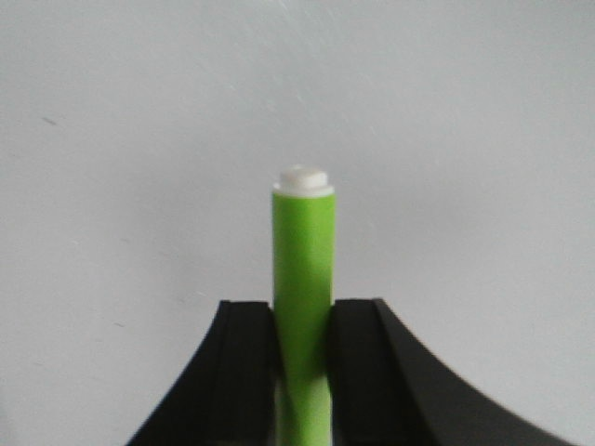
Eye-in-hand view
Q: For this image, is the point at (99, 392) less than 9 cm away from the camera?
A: no
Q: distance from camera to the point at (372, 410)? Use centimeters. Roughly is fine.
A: Looks like 8 cm.
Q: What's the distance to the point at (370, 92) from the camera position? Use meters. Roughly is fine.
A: I'd estimate 0.18 m.
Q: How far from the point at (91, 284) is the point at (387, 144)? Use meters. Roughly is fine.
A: They're about 0.14 m apart.
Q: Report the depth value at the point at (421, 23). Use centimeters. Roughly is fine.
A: About 18 cm.
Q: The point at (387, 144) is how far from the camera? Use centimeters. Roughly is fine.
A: Roughly 18 cm.
